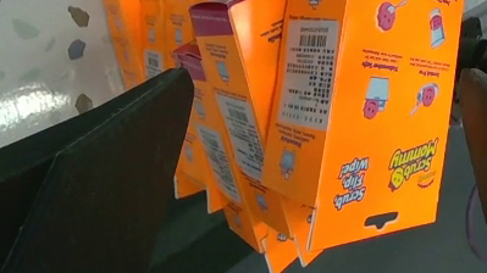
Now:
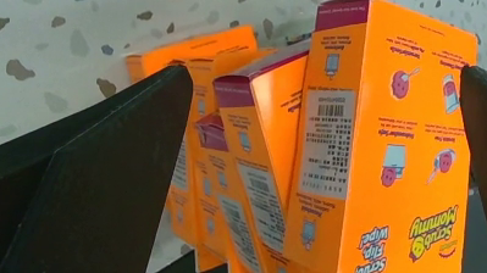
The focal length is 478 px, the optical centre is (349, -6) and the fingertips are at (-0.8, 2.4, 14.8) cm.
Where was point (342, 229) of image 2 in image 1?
[322, 160]
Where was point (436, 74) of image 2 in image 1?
[423, 8]
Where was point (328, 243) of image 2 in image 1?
[308, 172]
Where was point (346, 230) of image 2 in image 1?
[326, 161]
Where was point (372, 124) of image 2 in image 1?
[356, 56]
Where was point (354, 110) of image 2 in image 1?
[337, 41]
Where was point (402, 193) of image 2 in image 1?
[383, 125]
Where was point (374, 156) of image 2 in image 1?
[356, 88]
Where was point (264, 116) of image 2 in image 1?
[243, 45]
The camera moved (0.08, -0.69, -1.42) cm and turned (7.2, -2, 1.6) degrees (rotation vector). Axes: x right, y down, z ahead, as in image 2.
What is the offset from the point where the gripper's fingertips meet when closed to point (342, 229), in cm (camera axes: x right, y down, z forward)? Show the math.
In image 1: (322, 160)
Lens distortion: small
Corrected for the turn = (322, 160) rotated by (-7.2, 2, -1.6) degrees = (343, 231)
Parallax in y = 231 − 229 = 2 px, too small to triangulate
Depth ≈ 21.4 cm
Right of the camera ≈ -0.3 cm
Down from the camera ≈ 10.7 cm
Offset = (right, down, depth) − fingertips = (-0.3, 10.7, 21.4) − (-0.8, 2.4, 14.8) = (0.5, 8.3, 6.6) cm
Between the fingers? no
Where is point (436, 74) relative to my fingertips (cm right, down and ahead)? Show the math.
In image 1: (423, 8)
Lens distortion: small
Corrected for the turn = (423, 8) rotated by (-7.2, 2, -1.6) degrees = (442, 67)
Parallax in y = 67 − 74 = -7 px, too small to triangulate
Depth ≈ 27.1 cm
Right of the camera = (x − centre x) × depth / focal length = (436 − 349) × 27.1 / 478 = 4.9 cm
Down from the camera = (y − centre y) × depth / focal length = (74 − (-6)) × 27.1 / 478 = 4.5 cm
Offset = (right, down, depth) − fingertips = (4.9, 4.5, 27.1) − (-0.8, 2.4, 14.8) = (5.7, 2.1, 12.3) cm
Between the fingers? no
